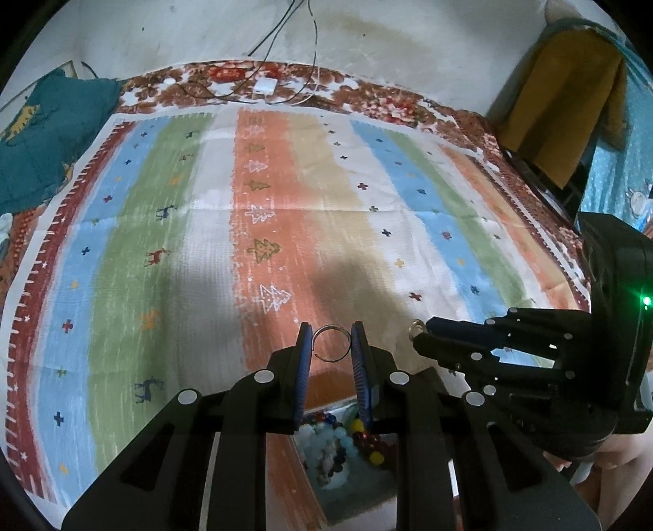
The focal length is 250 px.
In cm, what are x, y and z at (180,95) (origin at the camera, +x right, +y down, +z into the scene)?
(-46.2, -53.8, 52.8)

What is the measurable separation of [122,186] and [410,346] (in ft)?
1.692

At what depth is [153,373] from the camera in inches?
7.20

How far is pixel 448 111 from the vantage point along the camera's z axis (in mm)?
914

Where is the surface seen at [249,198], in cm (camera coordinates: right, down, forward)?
(-12.4, -10.9, 35.7)

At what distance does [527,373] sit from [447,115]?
1180 mm

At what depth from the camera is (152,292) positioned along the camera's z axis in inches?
9.13

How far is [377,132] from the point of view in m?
0.651

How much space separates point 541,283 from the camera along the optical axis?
0.462 meters

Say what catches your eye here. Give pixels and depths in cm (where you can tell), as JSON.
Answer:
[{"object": "yellow garment", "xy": [562, 107]}, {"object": "thin silver ring", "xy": [330, 342]}, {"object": "striped cloth", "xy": [183, 229], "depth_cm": 29.3}]

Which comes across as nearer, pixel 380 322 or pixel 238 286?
pixel 238 286

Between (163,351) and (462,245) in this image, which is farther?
(462,245)

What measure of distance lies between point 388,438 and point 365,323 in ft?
0.442

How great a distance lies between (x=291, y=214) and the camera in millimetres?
361

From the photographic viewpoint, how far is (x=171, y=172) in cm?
34.8

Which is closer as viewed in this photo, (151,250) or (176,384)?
(176,384)

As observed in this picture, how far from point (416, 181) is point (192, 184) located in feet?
1.502

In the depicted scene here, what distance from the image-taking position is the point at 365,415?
0.224 feet
